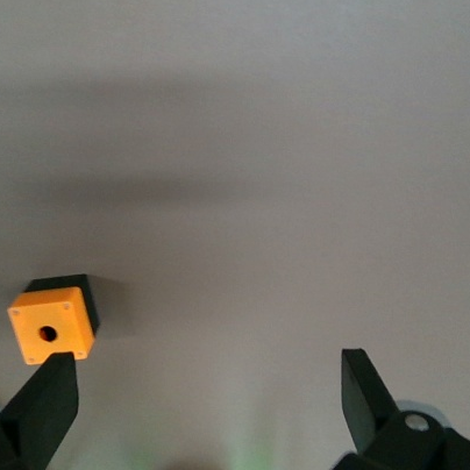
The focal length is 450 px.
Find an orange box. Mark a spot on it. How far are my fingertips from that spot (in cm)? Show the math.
Where the fingertips would meet: at (209, 356), depth ≈ 16.4 cm
Orange box: at (51, 323), depth ≈ 50.0 cm
Ahead = object depth - fingertip depth = 50.0 - 16.4 = 33.6 cm
Right of the fingertips ≈ -19.8 cm
Down from the fingertips ≈ 8.7 cm
Straight-line distance = √(ahead² + right² + down²) = √(33.6² + (-19.8)² + 8.7²) = 40.0 cm
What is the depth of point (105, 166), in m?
0.507
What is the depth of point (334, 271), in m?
0.556
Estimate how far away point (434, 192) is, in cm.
52.4
